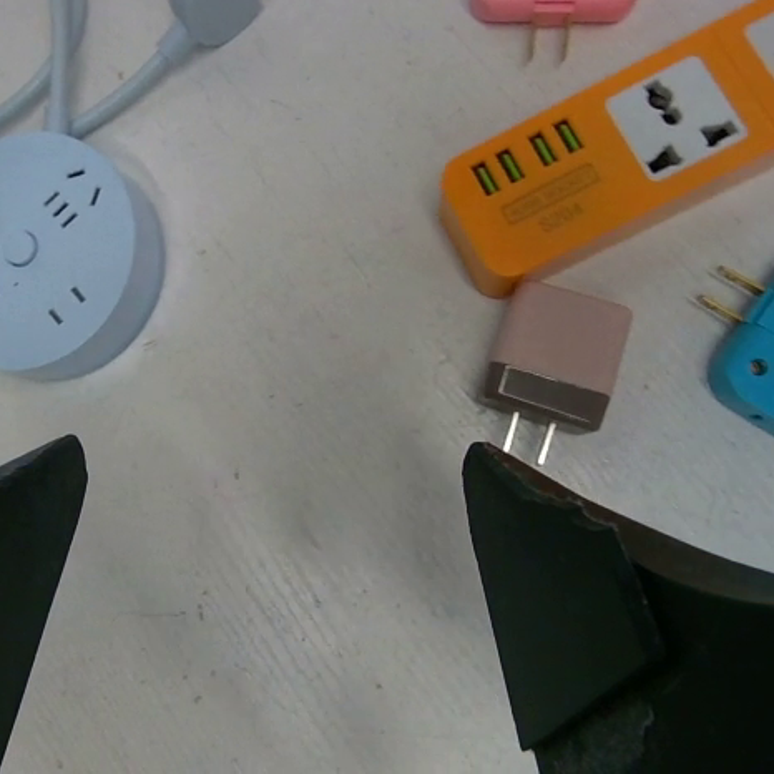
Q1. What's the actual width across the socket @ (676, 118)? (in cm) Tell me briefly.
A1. To grasp the socket @ (676, 118), the gripper must open about 3.4 cm.

